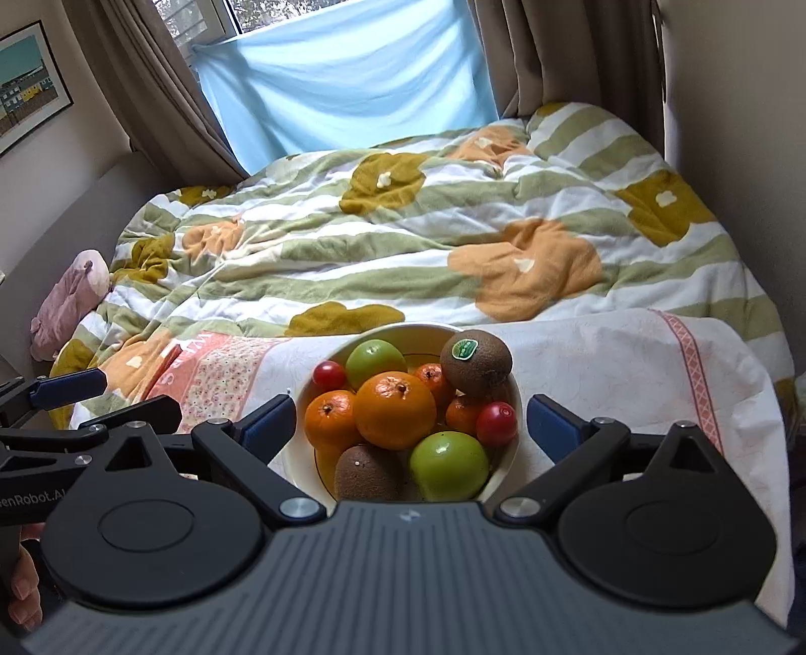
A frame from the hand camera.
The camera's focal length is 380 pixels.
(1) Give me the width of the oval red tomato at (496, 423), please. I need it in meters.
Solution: Looks like 0.029 meters.
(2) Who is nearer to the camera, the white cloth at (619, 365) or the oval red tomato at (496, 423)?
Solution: It's the oval red tomato.
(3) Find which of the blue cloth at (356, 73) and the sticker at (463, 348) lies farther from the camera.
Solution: I'd go with the blue cloth.
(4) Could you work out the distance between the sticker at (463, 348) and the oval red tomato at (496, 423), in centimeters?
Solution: Close to 6.2 centimeters.
